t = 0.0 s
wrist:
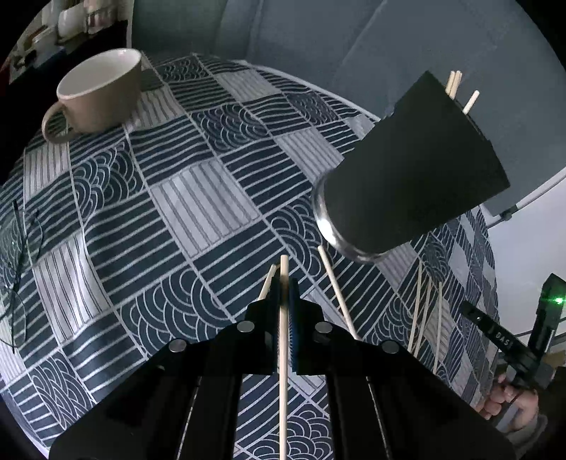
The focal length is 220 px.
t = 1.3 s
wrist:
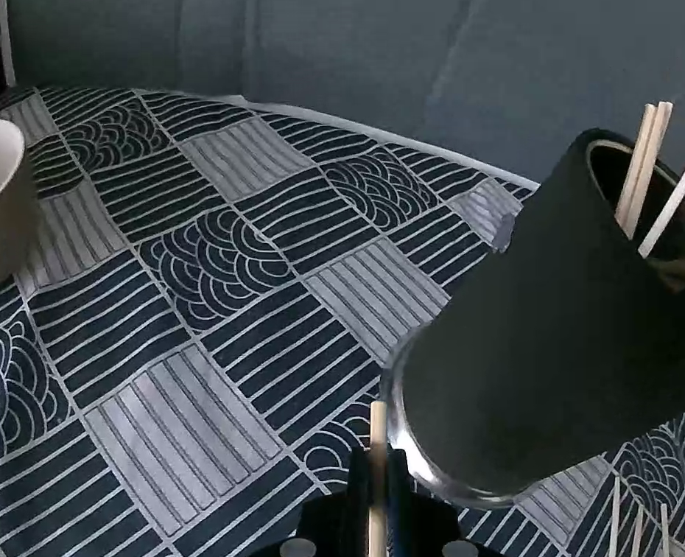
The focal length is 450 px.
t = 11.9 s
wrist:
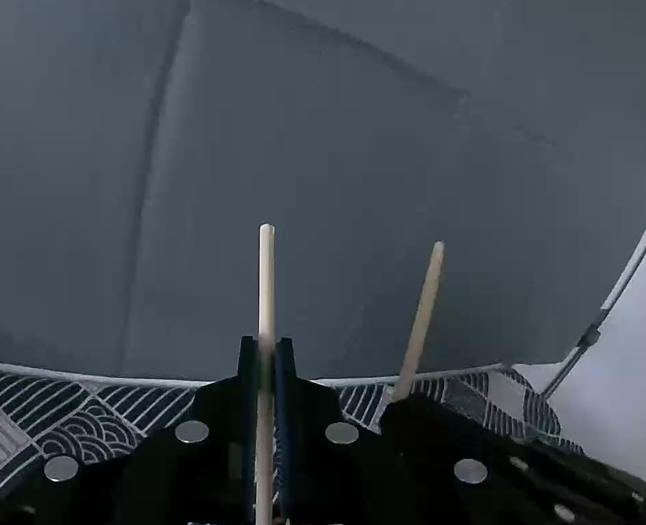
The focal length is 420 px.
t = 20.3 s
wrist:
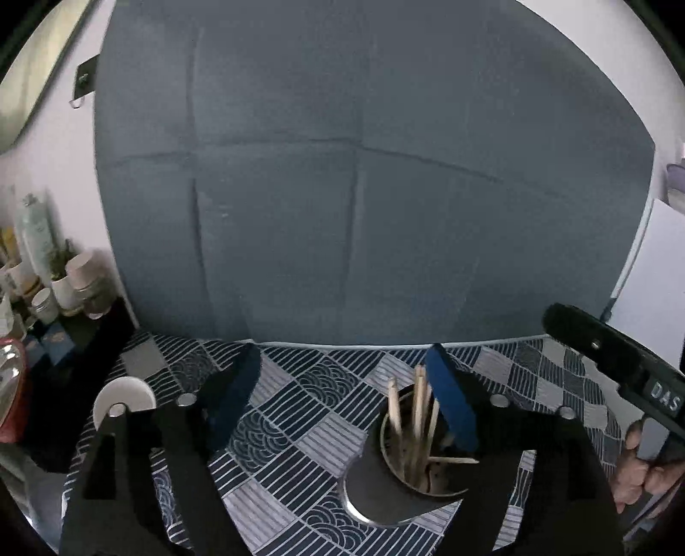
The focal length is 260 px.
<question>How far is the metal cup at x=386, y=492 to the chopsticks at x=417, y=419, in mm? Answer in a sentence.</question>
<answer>The distance is about 67 mm.</answer>
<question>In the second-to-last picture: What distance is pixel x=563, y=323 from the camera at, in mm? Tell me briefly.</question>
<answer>Looks like 623 mm.</answer>
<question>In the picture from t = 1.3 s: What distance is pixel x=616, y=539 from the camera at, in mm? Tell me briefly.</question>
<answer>Estimated at 214 mm.</answer>
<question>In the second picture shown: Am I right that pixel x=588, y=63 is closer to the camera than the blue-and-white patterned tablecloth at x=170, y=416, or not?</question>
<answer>No</answer>
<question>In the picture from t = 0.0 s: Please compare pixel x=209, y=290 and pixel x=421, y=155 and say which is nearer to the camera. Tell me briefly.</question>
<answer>Going with pixel x=421, y=155.</answer>
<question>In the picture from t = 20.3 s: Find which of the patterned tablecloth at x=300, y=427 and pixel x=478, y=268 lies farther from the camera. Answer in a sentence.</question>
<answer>Pixel x=478, y=268 is the farther one.</answer>
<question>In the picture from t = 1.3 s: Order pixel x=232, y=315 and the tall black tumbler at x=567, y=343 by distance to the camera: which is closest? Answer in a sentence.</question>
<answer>That would be the tall black tumbler at x=567, y=343.</answer>
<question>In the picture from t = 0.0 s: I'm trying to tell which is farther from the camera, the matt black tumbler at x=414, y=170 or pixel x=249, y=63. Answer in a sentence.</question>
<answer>Pixel x=249, y=63 is farther.</answer>
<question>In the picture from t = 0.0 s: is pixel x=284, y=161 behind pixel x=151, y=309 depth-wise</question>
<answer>Yes</answer>
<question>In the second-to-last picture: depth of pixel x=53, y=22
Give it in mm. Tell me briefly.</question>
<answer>158 mm, roughly.</answer>
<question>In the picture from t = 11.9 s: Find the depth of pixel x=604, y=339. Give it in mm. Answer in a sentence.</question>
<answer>I'd estimate 727 mm.</answer>
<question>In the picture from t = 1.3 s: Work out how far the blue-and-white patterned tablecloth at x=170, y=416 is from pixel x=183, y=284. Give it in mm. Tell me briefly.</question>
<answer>Approximately 78 mm.</answer>
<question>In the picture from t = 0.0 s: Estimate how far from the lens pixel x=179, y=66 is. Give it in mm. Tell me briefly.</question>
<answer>Approximately 236 mm.</answer>
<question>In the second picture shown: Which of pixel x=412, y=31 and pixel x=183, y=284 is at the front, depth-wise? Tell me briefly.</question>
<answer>Pixel x=183, y=284.</answer>
